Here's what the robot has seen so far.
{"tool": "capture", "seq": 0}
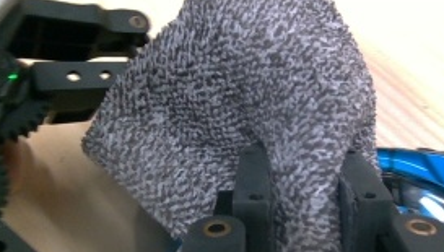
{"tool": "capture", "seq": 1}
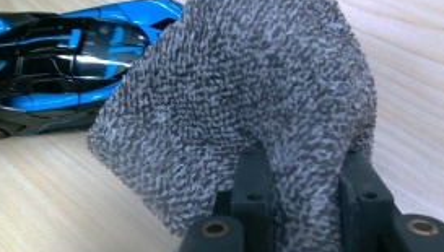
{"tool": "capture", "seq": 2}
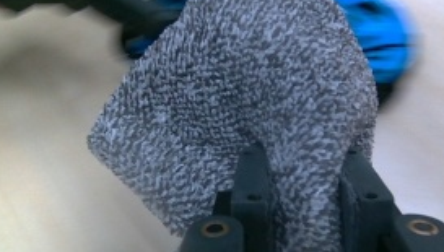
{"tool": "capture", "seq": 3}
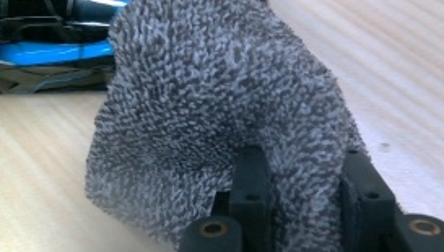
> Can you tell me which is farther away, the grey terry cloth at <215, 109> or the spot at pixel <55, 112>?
The spot at pixel <55, 112>.
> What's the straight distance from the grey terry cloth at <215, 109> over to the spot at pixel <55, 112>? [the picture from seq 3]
9.9 centimeters.
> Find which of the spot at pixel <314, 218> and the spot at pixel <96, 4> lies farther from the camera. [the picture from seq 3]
The spot at pixel <96, 4>.
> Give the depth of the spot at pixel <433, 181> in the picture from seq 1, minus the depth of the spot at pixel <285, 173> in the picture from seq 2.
6.0 centimeters.
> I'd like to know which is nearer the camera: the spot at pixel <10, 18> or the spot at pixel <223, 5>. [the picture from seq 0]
The spot at pixel <223, 5>.
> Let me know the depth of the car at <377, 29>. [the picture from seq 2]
16.4 centimeters.
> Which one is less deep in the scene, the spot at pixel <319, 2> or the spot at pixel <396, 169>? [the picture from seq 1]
The spot at pixel <319, 2>.
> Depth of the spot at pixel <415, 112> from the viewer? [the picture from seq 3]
12.0 centimeters.
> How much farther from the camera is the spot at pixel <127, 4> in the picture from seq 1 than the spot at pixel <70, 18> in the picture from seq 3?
5.7 centimeters.
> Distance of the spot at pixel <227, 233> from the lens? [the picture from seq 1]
6.6 centimeters.
